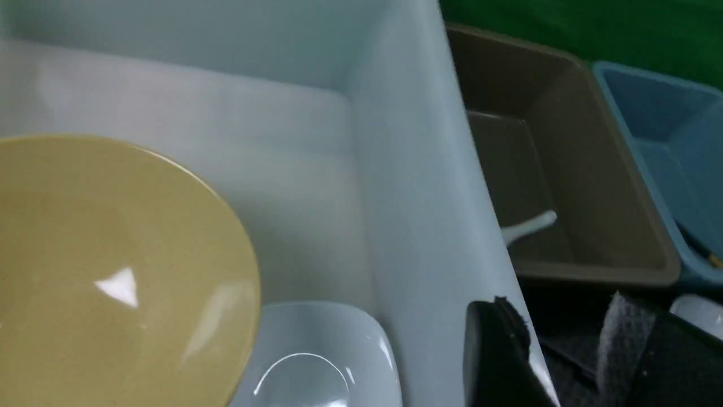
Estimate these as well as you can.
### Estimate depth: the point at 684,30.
59.0 centimeters from the camera.

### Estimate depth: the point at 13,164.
32.1 centimeters from the camera.

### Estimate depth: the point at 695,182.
67.7 centimeters from the camera.

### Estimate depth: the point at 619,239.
49.6 centimeters from the camera.

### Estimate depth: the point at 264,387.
35.4 centimeters from the camera.

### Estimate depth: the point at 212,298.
32.3 centimeters from the camera.

